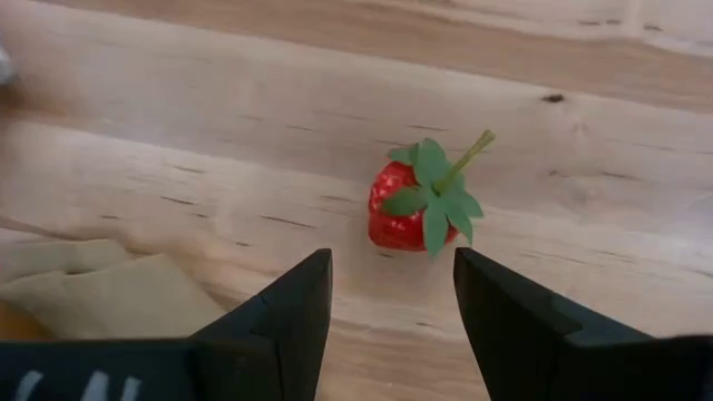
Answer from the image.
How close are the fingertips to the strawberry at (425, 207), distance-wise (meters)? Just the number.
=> 0.019
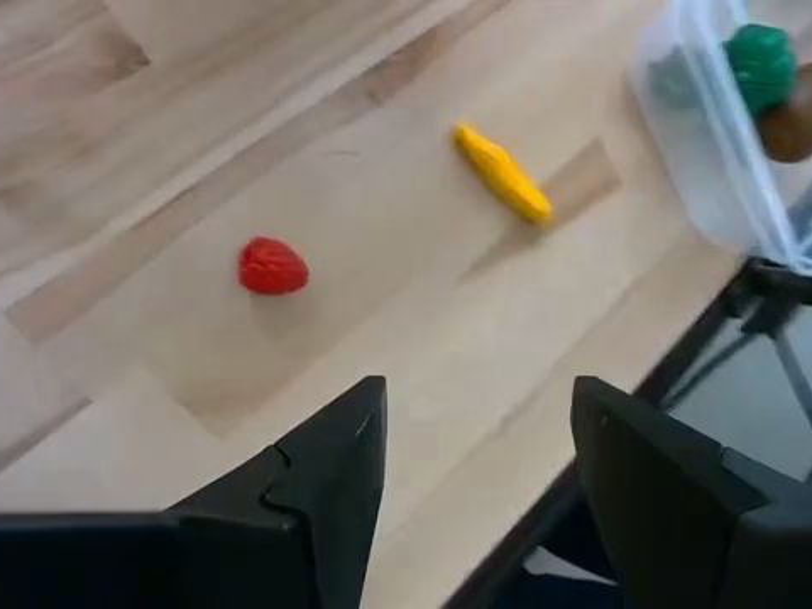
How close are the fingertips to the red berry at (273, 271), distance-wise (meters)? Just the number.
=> 0.136
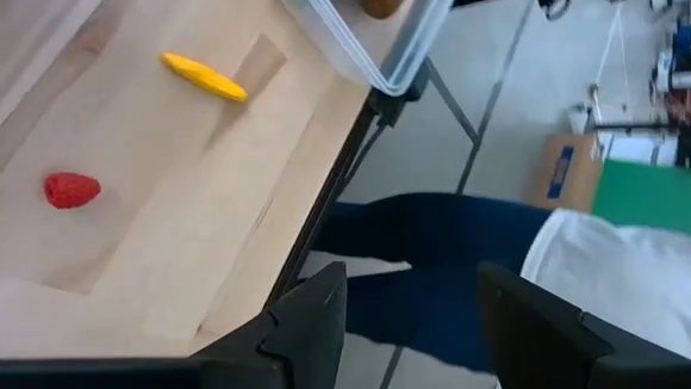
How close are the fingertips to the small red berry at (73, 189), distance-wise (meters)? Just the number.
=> 0.246
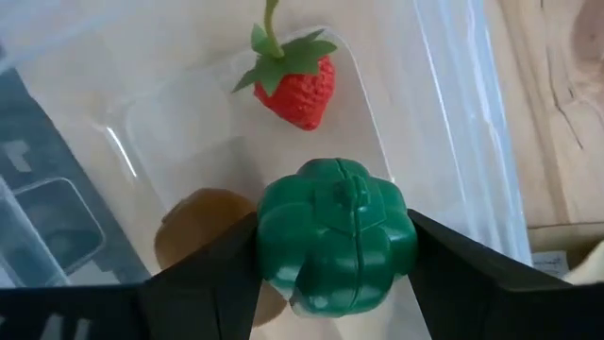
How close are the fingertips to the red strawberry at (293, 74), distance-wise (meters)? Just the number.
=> 0.055
